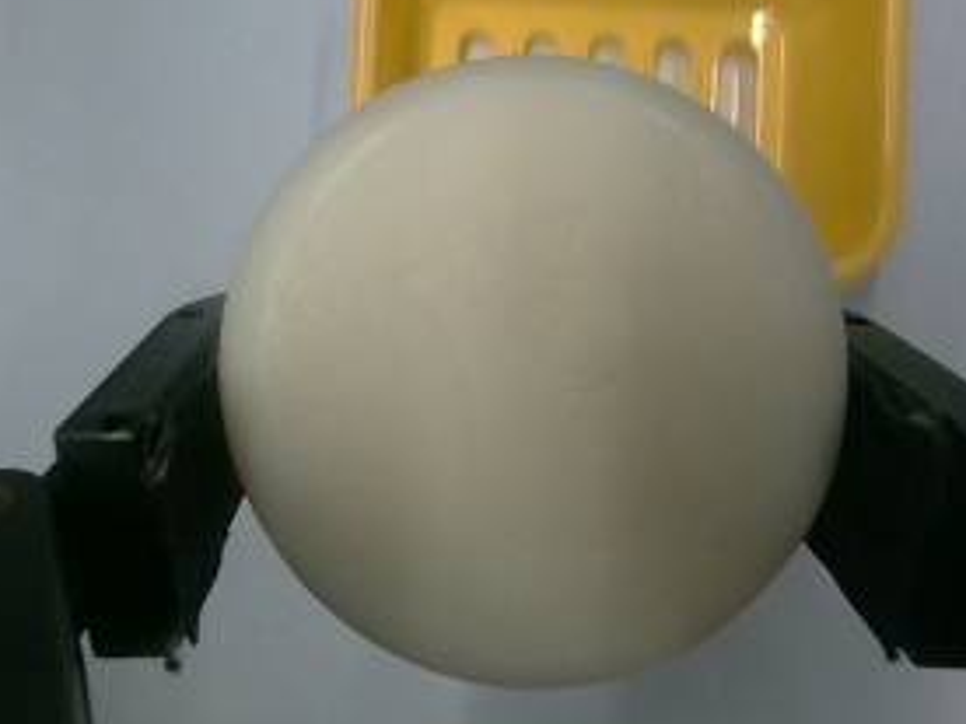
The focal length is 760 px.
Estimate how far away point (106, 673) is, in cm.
21.3
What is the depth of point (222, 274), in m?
0.216
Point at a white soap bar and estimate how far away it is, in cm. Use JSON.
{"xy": [533, 368], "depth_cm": 6.5}
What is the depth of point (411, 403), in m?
0.066
